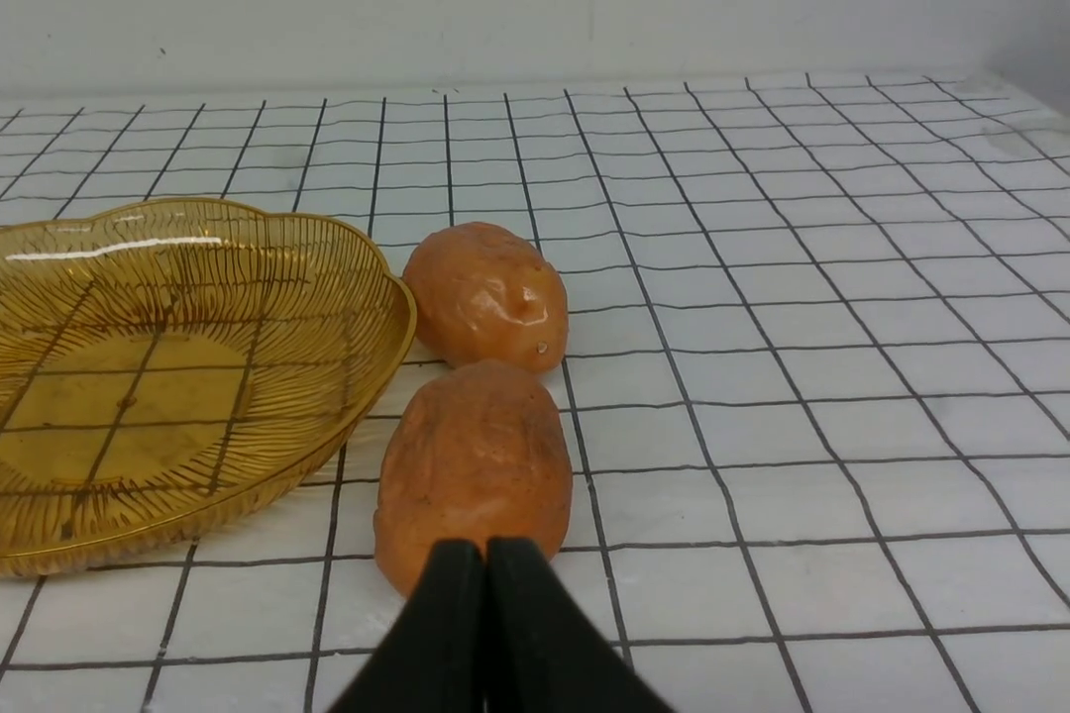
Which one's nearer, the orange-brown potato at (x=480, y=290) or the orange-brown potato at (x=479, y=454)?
the orange-brown potato at (x=479, y=454)
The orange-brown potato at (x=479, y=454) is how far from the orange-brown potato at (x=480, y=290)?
11.7 centimetres
